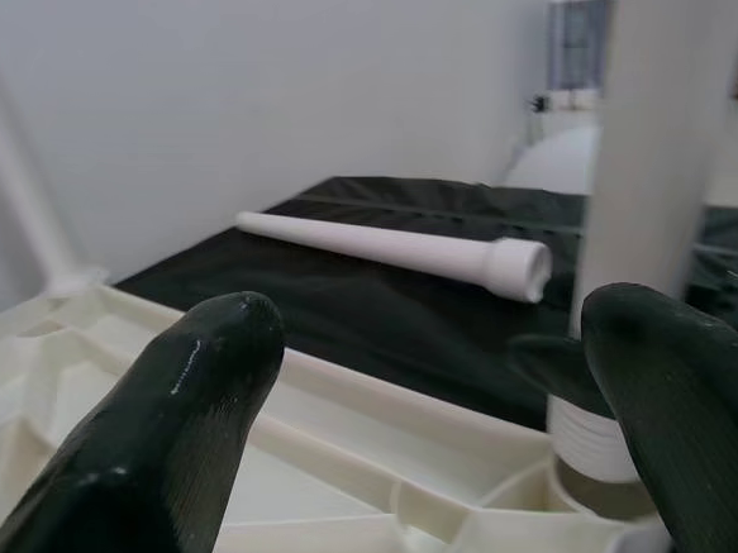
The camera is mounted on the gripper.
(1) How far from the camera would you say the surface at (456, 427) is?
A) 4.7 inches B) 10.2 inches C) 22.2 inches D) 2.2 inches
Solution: B)
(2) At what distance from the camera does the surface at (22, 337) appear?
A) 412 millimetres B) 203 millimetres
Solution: A)
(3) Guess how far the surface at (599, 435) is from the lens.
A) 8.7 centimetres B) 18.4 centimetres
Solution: B)
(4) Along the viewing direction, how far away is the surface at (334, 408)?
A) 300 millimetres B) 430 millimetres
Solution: A)
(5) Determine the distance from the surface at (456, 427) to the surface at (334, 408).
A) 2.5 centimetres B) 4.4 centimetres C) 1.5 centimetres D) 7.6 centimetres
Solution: D)
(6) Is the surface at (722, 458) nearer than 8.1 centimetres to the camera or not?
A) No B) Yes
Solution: B)
